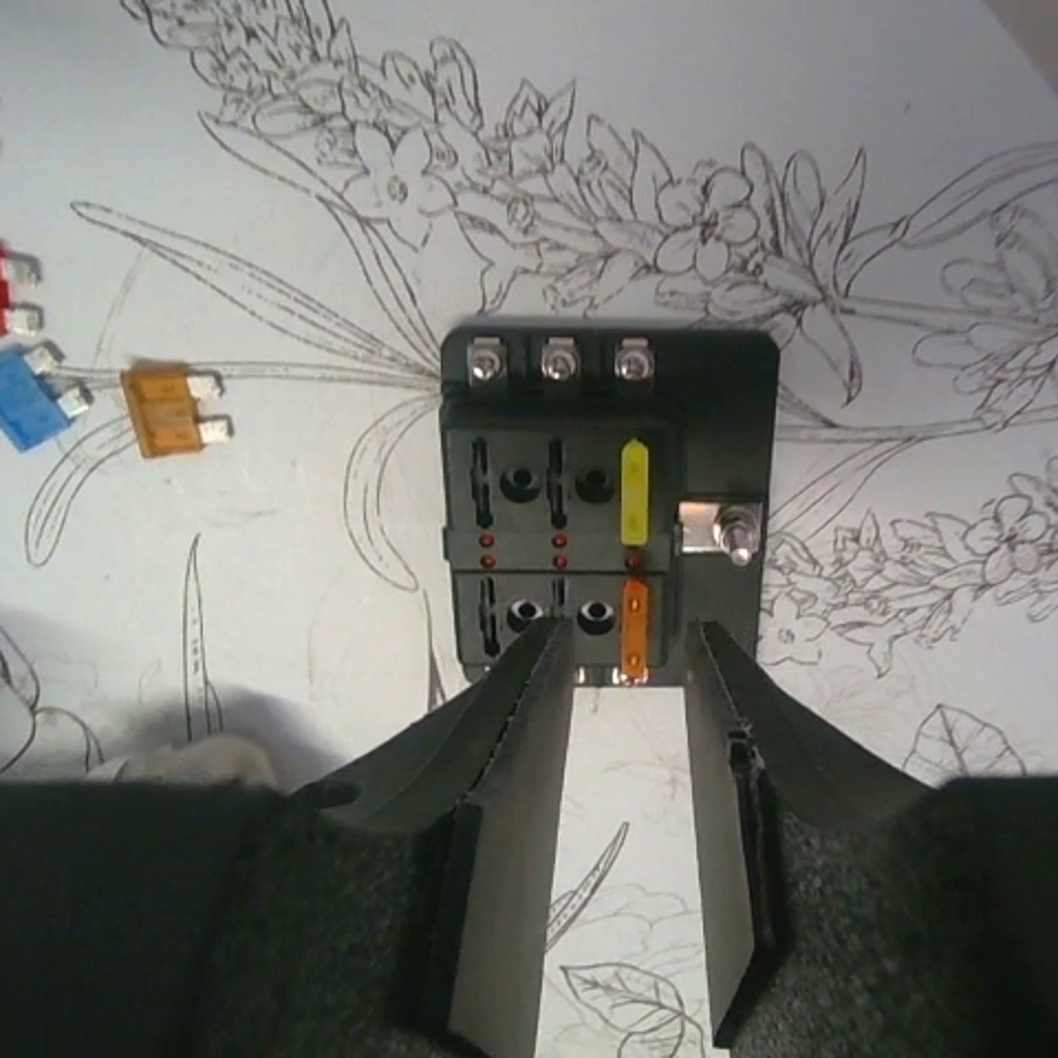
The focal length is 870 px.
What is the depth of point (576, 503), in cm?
17.5
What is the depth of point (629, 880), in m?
0.242
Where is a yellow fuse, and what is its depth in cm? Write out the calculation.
Position in the image: (631, 457)
Edges: (634, 439), (634, 545)
Span in pixels = 545 − 439 = 106 px
True span ≈ 2.1 cm
Distance from the camera = focal length × true span / span in pixels = 870 × 2.1 / 106 = 17.2 cm
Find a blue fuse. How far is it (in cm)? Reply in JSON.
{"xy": [9, 384], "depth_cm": 18.1}
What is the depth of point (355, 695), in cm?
21.6
